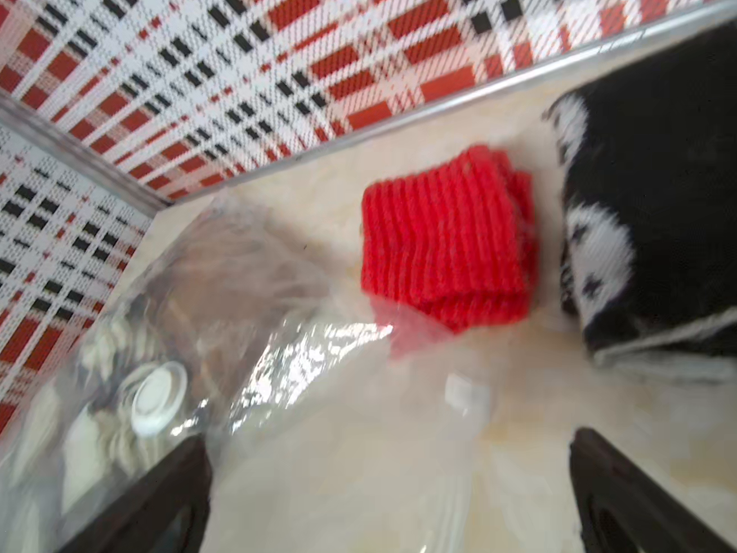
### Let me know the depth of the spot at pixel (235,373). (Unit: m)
~0.318 m

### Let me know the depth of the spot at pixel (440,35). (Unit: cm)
~38.0 cm

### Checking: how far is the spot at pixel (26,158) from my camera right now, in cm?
~63.9 cm

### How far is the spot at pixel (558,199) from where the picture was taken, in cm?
~26.8 cm

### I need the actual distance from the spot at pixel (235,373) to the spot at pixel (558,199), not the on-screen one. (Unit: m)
~0.281 m

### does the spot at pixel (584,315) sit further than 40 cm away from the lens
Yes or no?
no

